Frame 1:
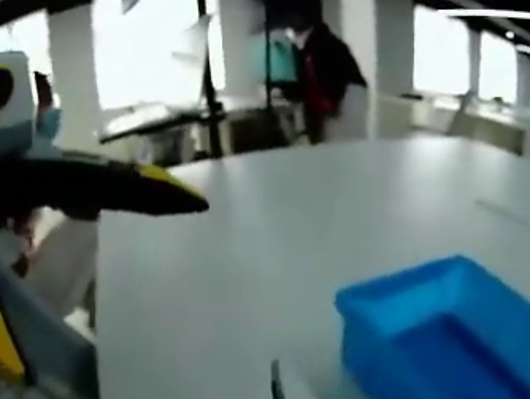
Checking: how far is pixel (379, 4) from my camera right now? 10.9 ft.
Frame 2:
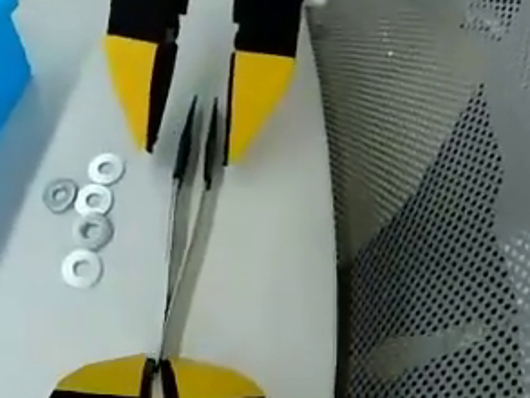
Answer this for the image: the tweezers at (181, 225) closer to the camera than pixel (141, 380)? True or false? False.
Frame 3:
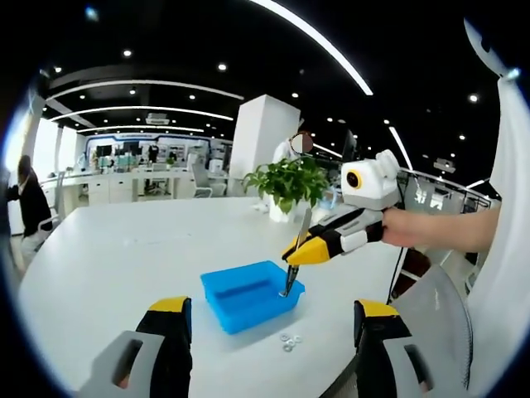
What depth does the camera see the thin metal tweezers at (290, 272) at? 0.7 ft.
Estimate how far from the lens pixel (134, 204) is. 2.5 ft.
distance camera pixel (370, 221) 0.6 ft.
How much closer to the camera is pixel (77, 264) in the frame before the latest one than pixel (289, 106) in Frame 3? 9.1 ft.
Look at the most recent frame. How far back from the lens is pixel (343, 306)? 1.1 ft.
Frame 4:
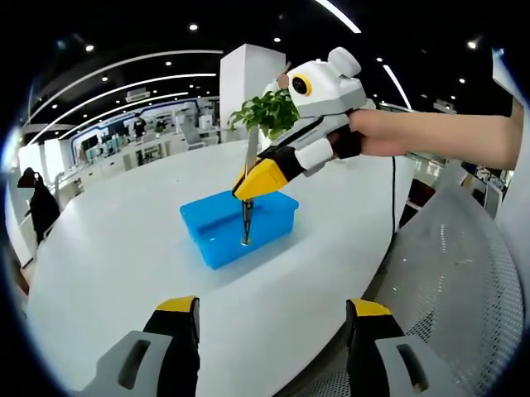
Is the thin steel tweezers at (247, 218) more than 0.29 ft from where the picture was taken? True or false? True.
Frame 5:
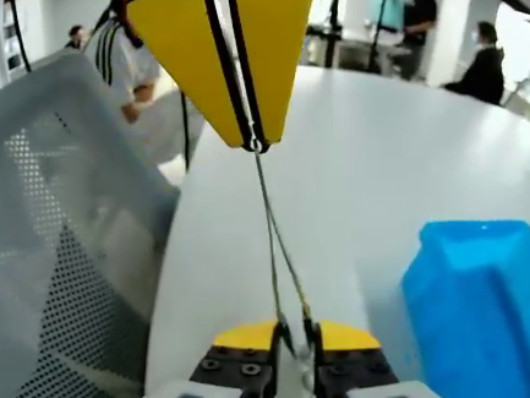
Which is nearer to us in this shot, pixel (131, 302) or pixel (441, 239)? Pixel (441, 239).
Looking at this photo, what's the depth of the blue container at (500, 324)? 0.4 ft.
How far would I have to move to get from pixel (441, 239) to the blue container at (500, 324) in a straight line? 0.4 ft.
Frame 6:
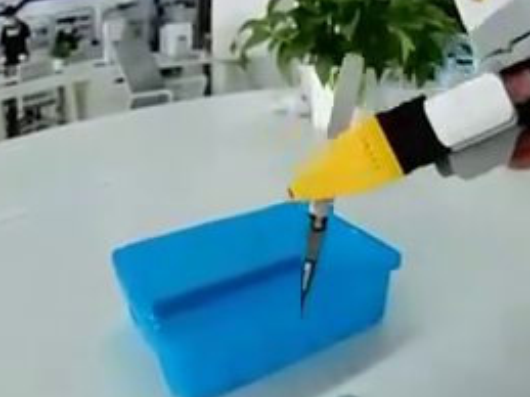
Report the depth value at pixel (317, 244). 0.6 ft.
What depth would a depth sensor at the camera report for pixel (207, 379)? 0.7 ft.
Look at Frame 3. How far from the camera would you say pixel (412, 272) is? 2.6 ft.
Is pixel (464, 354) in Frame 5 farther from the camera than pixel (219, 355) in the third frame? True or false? False.
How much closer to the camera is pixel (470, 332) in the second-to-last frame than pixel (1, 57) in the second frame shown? 0.2 ft.
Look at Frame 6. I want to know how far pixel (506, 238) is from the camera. 1.3 ft.
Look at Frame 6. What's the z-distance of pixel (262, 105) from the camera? 3.6 ft.
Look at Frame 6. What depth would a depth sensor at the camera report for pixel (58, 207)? 1.7 ft.
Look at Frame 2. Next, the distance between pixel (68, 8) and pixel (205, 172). 0.5 ft.
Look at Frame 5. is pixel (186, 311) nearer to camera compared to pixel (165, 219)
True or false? True.
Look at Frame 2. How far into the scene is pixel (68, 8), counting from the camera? 0.7 ft.
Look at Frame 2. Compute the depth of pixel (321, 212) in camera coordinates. 0.5 ft.
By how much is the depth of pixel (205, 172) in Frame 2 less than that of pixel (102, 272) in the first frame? 0.6 ft.
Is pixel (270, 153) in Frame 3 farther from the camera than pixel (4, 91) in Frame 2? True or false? True.
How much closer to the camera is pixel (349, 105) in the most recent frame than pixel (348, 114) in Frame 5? 0.6 ft.
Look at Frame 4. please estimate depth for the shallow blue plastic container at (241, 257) 0.8 ft.
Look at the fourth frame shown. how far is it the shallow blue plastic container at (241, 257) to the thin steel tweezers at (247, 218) 0.3 ft.
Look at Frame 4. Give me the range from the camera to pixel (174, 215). 1.1 ft.
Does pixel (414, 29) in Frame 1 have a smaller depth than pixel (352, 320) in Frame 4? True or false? False.
